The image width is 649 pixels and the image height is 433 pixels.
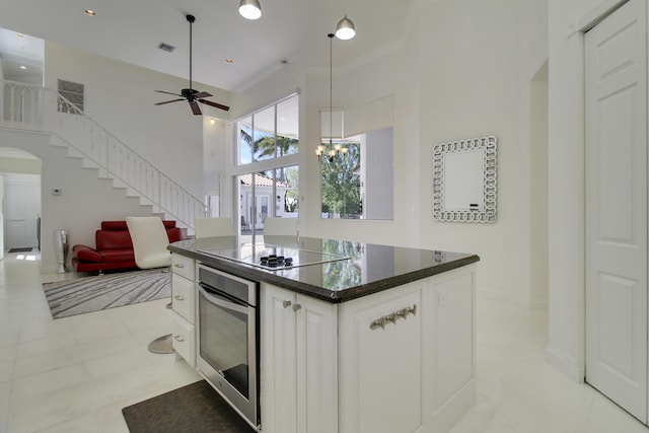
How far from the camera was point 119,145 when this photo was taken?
7.35 m

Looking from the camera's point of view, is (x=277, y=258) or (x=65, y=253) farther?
(x=65, y=253)

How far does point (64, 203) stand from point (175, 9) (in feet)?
14.6

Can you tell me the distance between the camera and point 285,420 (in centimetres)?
124

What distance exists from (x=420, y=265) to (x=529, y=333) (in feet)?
7.40

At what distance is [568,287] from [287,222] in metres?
2.80

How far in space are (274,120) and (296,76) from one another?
4.44ft

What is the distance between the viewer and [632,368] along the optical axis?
178 centimetres

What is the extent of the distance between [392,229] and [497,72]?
284 cm

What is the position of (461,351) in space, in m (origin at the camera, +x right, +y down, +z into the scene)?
(0.78, 0.77, 1.71)

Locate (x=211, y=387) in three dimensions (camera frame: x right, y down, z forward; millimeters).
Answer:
(-767, 1163, 2039)

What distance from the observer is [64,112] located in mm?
6730

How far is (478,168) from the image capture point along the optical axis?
13.1ft

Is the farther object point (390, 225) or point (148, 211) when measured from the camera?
point (148, 211)

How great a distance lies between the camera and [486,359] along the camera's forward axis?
239 centimetres

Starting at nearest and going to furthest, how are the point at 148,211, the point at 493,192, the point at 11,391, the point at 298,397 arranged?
the point at 298,397
the point at 11,391
the point at 493,192
the point at 148,211

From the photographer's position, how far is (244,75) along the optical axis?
280 inches

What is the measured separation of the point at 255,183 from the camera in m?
8.59

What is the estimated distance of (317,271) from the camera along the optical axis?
4.48 ft

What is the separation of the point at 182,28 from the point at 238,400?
582cm

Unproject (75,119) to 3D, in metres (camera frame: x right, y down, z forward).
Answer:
(-5.69, -2.22, 6.87)

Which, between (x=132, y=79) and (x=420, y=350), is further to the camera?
(x=132, y=79)

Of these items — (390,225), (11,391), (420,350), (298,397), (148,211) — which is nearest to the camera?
(298,397)
